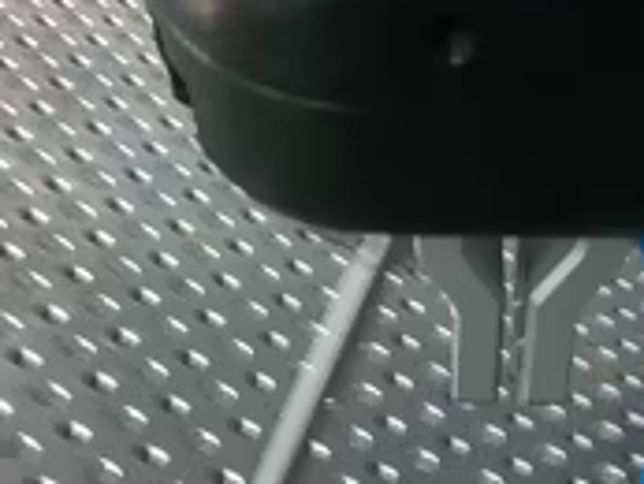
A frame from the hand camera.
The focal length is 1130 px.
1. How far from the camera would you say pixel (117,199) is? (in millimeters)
373 millimeters
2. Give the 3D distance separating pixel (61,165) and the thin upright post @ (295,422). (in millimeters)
177 millimeters
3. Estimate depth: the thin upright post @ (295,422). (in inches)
9 inches
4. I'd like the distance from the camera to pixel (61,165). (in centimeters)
38 centimeters
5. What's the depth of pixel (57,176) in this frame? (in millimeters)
373 millimeters
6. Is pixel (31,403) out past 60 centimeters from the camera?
no
